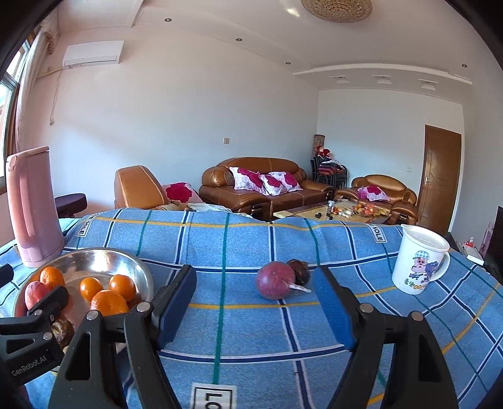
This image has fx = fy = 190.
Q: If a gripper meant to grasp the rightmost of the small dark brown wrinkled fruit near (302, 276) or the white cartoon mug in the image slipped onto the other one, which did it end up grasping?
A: the small dark brown wrinkled fruit
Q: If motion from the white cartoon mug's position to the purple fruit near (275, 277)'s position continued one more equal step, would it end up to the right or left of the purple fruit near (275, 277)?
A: left
